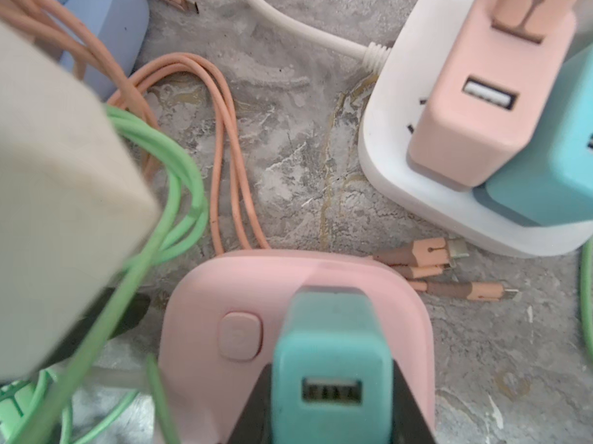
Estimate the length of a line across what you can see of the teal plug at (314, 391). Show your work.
Physical size ~ 2.5 cm
Edges: (271, 390), (392, 393)
Size in pixels = sqrt((392 - 271)**2 + (393 - 390)**2) = 121 px
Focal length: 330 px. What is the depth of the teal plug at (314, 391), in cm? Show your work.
Depth = focal length * physical size / size in pixels = 330 * 2.5 / 121 = 6.8 cm
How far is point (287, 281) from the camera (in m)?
0.115
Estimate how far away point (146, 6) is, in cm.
16.6
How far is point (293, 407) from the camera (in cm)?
6.6
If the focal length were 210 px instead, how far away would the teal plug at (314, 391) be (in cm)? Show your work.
Depth = focal length * physical size / size in pixels = 210 * 2.5 / 121 = 4.3 cm
